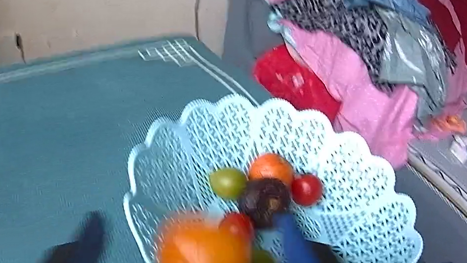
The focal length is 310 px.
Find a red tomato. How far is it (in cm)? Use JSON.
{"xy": [307, 188], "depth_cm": 24.1}
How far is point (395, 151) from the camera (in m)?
0.97
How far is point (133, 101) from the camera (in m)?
0.35
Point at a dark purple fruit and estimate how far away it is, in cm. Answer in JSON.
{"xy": [263, 197], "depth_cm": 21.7}
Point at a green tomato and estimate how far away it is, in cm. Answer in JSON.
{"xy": [227, 182], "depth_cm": 23.7}
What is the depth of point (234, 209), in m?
0.24
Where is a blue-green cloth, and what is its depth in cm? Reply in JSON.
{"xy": [32, 143], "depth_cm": 27.9}
